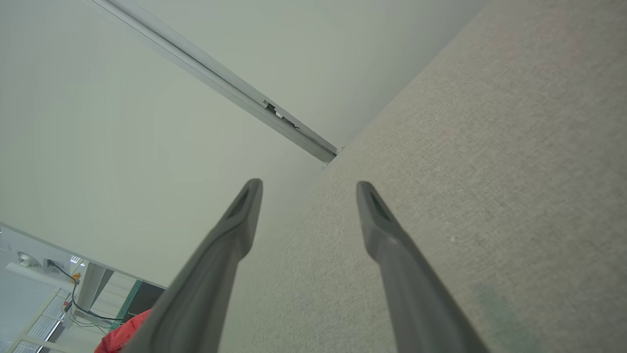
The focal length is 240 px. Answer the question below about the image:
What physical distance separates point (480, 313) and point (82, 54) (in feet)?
2.951

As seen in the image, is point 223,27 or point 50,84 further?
point 50,84

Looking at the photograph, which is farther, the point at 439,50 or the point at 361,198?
the point at 439,50

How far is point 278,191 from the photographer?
2.656 feet

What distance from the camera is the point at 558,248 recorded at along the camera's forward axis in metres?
0.123

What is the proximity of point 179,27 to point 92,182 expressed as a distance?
633 mm

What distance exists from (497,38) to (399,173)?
179mm

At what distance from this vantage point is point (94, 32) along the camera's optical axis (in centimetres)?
55.3

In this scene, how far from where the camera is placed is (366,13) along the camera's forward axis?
529 millimetres

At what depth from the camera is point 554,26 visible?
194 millimetres

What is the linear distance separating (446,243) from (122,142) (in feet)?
2.877

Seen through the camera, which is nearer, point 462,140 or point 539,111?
point 539,111

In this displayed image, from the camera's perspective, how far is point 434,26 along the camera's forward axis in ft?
1.765

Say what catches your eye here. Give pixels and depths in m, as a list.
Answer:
- garment (122, 335): 0.475 m

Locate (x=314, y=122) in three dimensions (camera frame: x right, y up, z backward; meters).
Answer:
(0.007, 0.144, -0.678)

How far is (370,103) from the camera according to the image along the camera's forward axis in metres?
0.646

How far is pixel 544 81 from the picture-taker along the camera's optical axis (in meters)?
0.177

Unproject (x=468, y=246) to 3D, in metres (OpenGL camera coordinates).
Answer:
(0.107, -0.050, -0.161)
